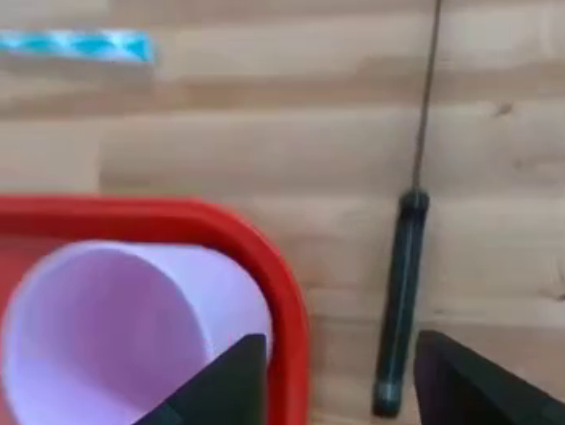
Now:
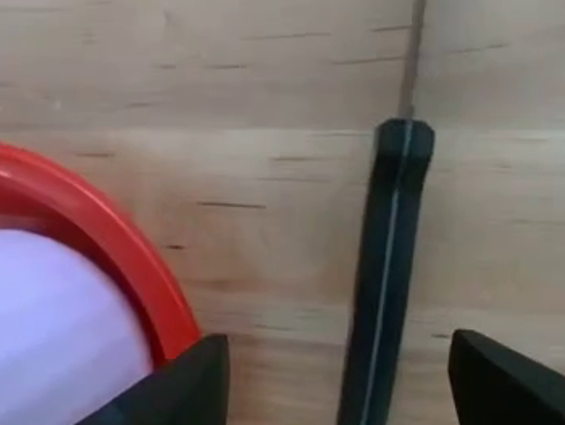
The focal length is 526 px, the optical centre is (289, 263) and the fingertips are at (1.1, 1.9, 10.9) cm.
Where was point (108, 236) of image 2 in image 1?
[261, 248]
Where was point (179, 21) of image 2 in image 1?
[290, 141]
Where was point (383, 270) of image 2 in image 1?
[404, 271]
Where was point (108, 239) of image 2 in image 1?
[261, 249]
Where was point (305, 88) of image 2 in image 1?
[360, 175]
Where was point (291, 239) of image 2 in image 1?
[352, 257]
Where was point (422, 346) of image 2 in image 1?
[427, 319]
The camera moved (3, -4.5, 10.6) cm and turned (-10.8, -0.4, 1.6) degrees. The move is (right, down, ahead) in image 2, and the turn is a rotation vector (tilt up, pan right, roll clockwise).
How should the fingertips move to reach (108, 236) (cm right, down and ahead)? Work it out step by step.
Match in image 1: (261, 248)
Lens distortion: small
Corrected for the turn = (261, 248) rotated by (10.8, 0.4, -1.6) degrees = (262, 148)
Disparity in x = 262 - 108 = 154 px
Pixels from centre = 262 - 289 = -27 px
Depth = (focal length × move right - pixels from centre × move ahead) / disparity = (526 × 3 - (-27) × 10.6) / 154 = (1578 - (-286.2)) / 154 = 1864.2 / 154 = 12.1 cm
Right of the camera = (x - centre x) × depth / focal length = (108 - 289) × 12.1 / 526 = -4.2 cm
Down from the camera = (y - centre y) × depth / focal length = (236 - 263) × 12.1 / 526 = -0.6 cm
From the fingertips = (right, down, depth) - fingertips = (-4.2, -0.6, 12.1) - (1.1, 1.9, 10.9) = (-5.3, -2.5, 1.2) cm
Would the fingertips close on that exact spot? no
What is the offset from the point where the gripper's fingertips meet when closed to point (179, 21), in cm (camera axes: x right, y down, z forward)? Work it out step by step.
Match in image 1: (290, 141)
Lens distortion: small
Corrected for the turn = (290, 141) rotated by (10.8, 0.4, -1.6) degrees = (289, 30)
Disparity in x = 289 - 179 = 110 px
Pixels from centre = 289 - 289 = 0 px
Depth = (focal length × move right - pixels from centre × move ahead) / disparity = (526 × 3 - 0 × 10.6) / 110 = (1578 - 0) / 110 = 1578 / 110 = 14.3 cm
Right of the camera = (x - centre x) × depth / focal length = (179 - 289) × 14.3 / 526 = -3.0 cm
Down from the camera = (y - centre y) × depth / focal length = (21 - 263) × 14.3 / 526 = -6.6 cm
From the fingertips = (right, down, depth) - fingertips = (-3.0, -6.6, 14.3) - (1.1, 1.9, 10.9) = (-4.1, -8.5, 3.4) cm
Would the fingertips close on that exact spot? no
